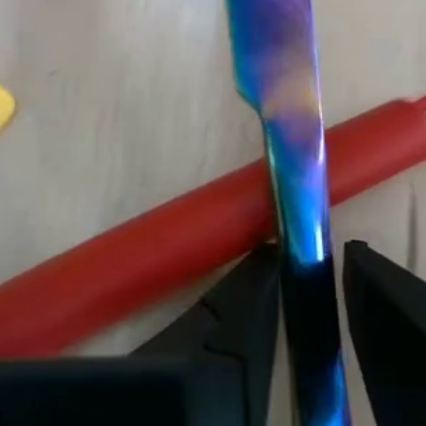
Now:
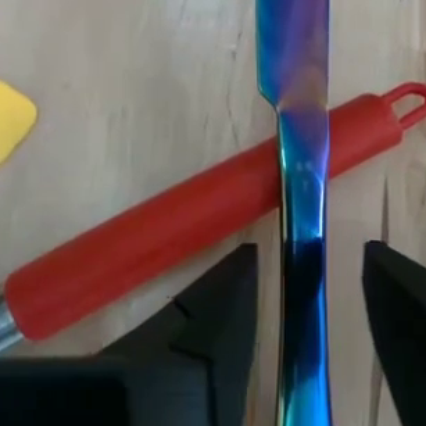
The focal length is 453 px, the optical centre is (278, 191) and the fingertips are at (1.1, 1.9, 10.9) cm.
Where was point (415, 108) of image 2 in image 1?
out of view
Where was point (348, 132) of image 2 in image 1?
[377, 142]
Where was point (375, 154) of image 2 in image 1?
[408, 167]
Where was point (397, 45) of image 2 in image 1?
[424, 42]
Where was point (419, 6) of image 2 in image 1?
out of view
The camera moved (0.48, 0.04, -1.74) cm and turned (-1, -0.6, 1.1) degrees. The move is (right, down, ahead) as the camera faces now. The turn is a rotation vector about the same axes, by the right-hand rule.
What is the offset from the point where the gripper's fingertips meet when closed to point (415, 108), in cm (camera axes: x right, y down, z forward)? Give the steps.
In image 1: out of view, so can't triangulate
Estimated depth ~ 14.4 cm
Right of the camera = (x - centre x) * depth / focal length = (415 - 278) * 14.4 / 453 = 4.4 cm
Down from the camera = (y - centre y) * depth / focal length = (108 - 191) * 14.4 / 453 = -2.6 cm
From the fingertips = (right, down, depth) - fingertips = (4.4, -2.6, 14.4) - (1.1, 1.9, 10.9) = (3.3, -4.5, 3.5) cm
Is that point where the fingertips would close? no
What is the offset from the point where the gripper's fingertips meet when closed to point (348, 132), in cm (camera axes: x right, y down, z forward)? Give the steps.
In image 1: (377, 142)
Lens distortion: small
Corrected for the turn = (377, 142) rotated by (1, 0.6, -1.1) degrees = (381, 132)
Disparity in x = 381 - 348 = 33 px
Pixels from centre = 381 - 278 = 103 px
Depth = (focal length * move right - pixels from centre * move ahead) / disparity = (453 * 0.48 - 103 * (-1.74)) / 33 = (217.44 - (-179.22)) / 33 = 396.66 / 33 = 12.0 cm
Right of the camera = (x - centre x) * depth / focal length = (348 - 278) * 12.0 / 453 = 1.9 cm
Down from the camera = (y - centre y) * depth / focal length = (132 - 191) * 12.0 / 453 = -1.6 cm
From the fingertips = (right, down, depth) - fingertips = (1.9, -1.6, 12.0) - (1.1, 1.9, 10.9) = (0.8, -3.5, 1.1) cm
Is that point where the fingertips would close? no
